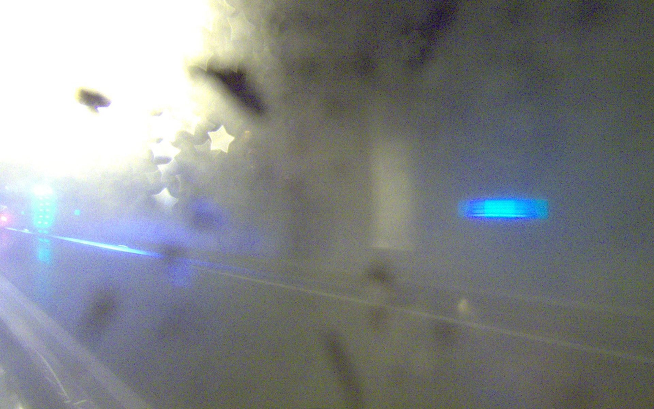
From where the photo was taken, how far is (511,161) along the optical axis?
548 cm

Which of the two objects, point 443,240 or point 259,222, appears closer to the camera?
point 443,240

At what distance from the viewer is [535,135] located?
5288mm

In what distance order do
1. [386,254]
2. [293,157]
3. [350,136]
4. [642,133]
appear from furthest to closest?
[293,157], [350,136], [386,254], [642,133]

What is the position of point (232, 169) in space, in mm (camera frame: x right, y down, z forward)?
(-2776, -1031, 10554)

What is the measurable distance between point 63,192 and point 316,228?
2352 centimetres

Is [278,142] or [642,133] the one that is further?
[278,142]

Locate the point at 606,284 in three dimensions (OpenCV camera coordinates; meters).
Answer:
(3.82, 1.05, 4.56)

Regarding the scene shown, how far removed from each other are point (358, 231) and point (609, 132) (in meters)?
4.40

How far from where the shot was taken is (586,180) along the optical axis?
4.86m

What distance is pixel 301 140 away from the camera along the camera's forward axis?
8503mm

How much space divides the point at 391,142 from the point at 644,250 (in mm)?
4116

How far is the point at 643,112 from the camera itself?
14.6ft

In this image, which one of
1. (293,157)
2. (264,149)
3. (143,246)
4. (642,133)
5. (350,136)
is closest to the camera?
(642,133)

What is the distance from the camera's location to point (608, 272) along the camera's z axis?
15.1 ft

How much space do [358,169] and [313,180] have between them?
1.36 metres

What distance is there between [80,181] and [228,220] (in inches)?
621

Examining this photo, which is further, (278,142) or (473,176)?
(278,142)

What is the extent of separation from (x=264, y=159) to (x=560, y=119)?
6.84 m

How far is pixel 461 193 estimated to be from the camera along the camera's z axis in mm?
6021

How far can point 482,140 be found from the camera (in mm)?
5766

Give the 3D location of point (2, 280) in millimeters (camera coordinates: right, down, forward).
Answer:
(-7258, 1701, 7713)

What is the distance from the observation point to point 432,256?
6.23 meters
